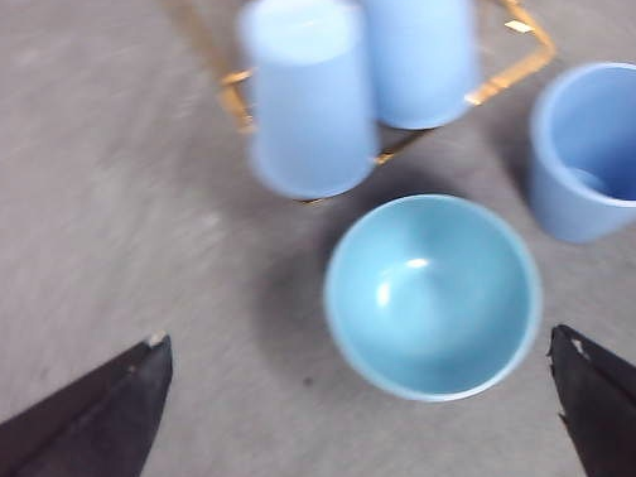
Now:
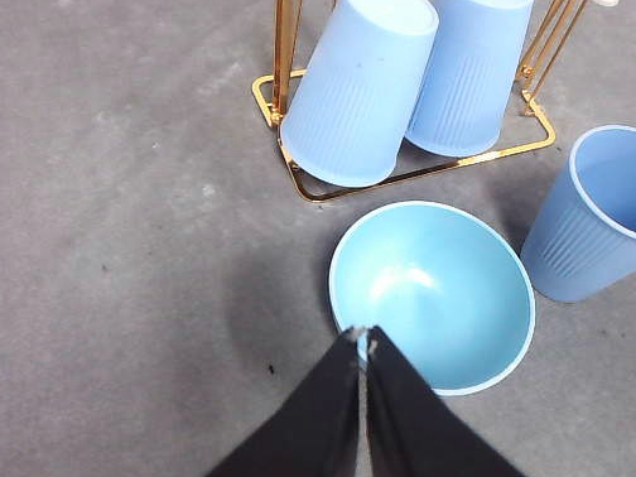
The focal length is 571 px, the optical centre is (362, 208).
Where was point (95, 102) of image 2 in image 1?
[88, 159]
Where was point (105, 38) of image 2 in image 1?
[77, 85]
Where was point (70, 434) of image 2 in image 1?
out of view
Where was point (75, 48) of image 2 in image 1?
[54, 106]
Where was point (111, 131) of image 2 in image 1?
[110, 185]
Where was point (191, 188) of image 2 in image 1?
[196, 222]
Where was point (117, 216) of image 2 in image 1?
[139, 270]
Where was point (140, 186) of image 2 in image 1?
[150, 233]
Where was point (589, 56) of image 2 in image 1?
out of view
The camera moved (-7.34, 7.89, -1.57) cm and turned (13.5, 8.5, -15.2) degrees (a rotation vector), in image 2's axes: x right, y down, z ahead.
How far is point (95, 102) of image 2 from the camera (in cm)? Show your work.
In image 1: (88, 159)
Lens distortion: small
Without the rotation = (88, 159) rotated by (-13.5, -8.5, 15.2) degrees = (-15, 206)
Disparity in x = -15 − 95 = -110 px
Pixels from centre = -15 − 362 = -377 px
Depth = (focal length × move right − pixels from centre × move ahead) ÷ disparity = (571 × (-7.34) − (-377) × (-1.57)) ÷ (-110) = (-4191.14 − 591.89) ÷ (-110) = -4783.03 ÷ (-110) = 43.5 cm
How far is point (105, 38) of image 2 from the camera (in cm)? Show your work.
In image 1: (77, 85)
Lens distortion: small
Without the rotation = (77, 85) rotated by (-13.5, -8.5, 15.2) degrees = (5, 131)
Disparity in x = 5 − 105 = -100 px
Pixels from centre = 5 − 362 = -357 px
Depth = (focal length × move right − pixels from centre × move ahead) ÷ disparity = (571 × (-7.34) − (-357) × (-1.57)) ÷ (-100) = (-4191.14 − 560.49) ÷ (-100) = -4751.63 ÷ (-100) = 47.5 cm
